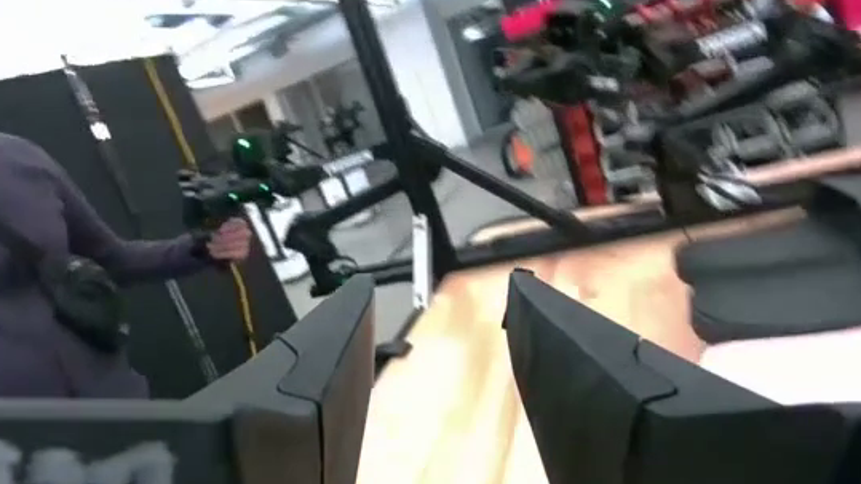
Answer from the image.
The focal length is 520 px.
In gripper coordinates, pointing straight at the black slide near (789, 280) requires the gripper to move down.
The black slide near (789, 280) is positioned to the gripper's right.
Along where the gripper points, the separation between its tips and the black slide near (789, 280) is 0.233 m.
